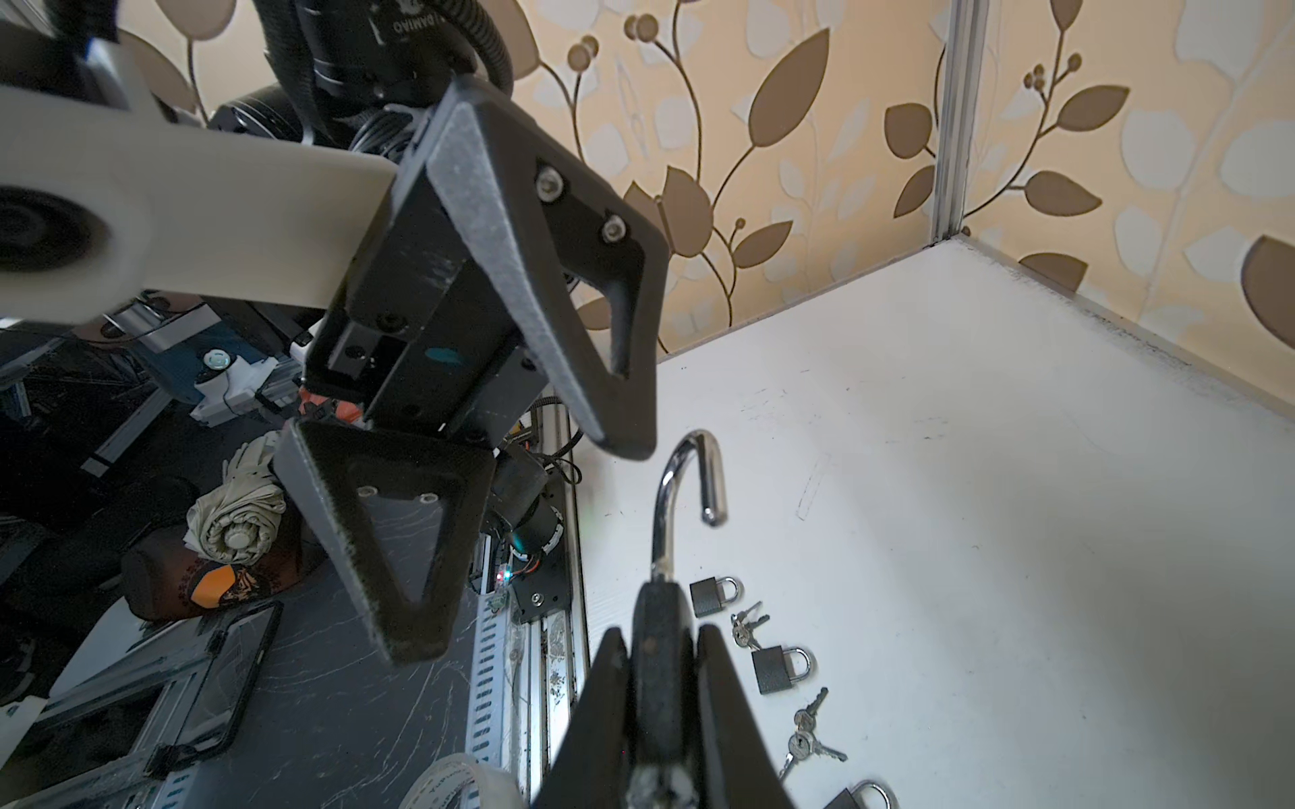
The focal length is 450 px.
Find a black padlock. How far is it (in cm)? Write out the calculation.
Location: (775, 675)
Opposite edges: (755, 673), (813, 660)
Size in the image = sqrt((813 - 755)**2 + (673 - 660)**2) = 59 px
Real size ~ 5.4 cm
Depth = focal length * real size / size in the image = 450 * 5.4 / 59 = 41.2 cm
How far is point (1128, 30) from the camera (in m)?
0.469
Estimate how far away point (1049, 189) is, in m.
0.611
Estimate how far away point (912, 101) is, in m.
0.689
